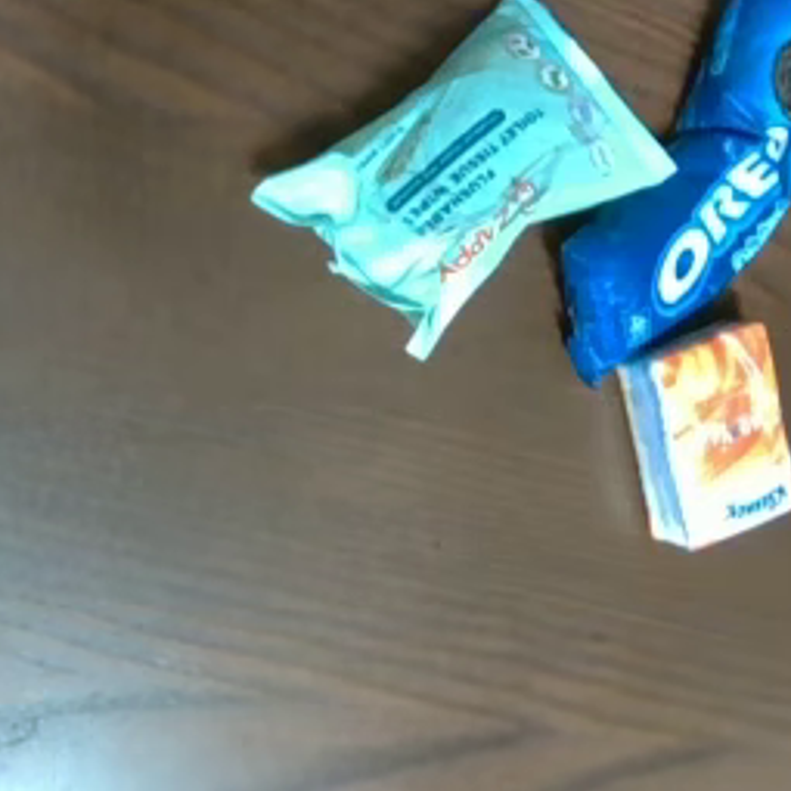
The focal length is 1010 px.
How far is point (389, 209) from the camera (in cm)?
31.6
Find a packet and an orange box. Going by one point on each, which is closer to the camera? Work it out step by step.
Packet: at (516, 141), depth: about 32.0 cm
Orange box: at (718, 473), depth: about 36.4 cm
Comparison: 32.0 < 36.4
Answer: packet
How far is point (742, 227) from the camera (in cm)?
36.2
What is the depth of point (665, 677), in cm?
39.7
